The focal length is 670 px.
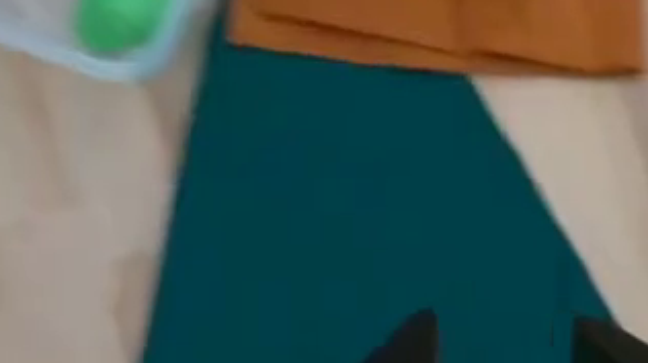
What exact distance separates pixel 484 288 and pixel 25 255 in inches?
9.04

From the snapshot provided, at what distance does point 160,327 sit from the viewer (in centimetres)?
34.0

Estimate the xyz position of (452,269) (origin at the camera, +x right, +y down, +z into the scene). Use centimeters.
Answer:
(6.8, 4.7, 34.7)

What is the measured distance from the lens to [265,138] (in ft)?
1.166

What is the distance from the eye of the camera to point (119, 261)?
349 millimetres

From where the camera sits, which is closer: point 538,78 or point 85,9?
point 85,9

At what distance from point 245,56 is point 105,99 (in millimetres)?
73

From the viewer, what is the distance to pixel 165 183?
35.5 centimetres

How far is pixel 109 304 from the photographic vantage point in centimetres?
34.5

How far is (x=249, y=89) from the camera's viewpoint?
35.9 cm

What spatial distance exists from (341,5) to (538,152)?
0.435 ft

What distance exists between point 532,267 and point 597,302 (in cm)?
4.3

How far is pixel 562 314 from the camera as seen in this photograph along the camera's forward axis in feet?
1.130

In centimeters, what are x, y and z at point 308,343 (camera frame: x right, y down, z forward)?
(-0.7, 8.2, 34.0)

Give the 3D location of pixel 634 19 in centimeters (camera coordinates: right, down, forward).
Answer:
(18.0, -9.5, 37.0)

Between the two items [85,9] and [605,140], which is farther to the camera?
[605,140]

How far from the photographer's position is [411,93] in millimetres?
362

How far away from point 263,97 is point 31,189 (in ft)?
0.397

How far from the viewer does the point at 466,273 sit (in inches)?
13.66

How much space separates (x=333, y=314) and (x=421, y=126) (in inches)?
4.35
